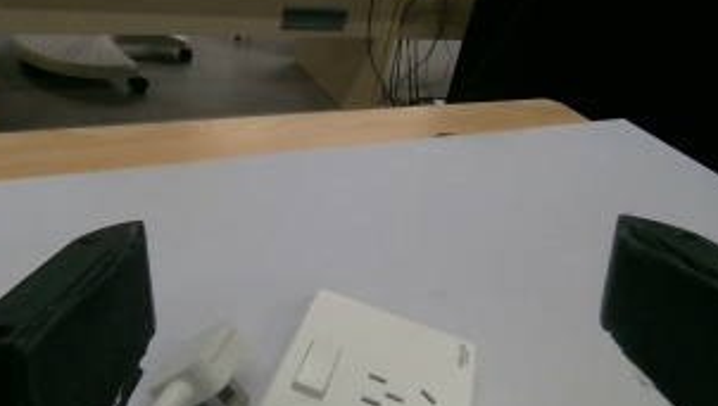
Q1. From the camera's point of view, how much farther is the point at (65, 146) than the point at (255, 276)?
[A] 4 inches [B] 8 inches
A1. [A] 4 inches

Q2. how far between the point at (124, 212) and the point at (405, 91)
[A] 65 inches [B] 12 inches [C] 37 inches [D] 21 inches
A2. [A] 65 inches

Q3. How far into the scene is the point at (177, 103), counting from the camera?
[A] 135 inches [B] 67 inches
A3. [B] 67 inches

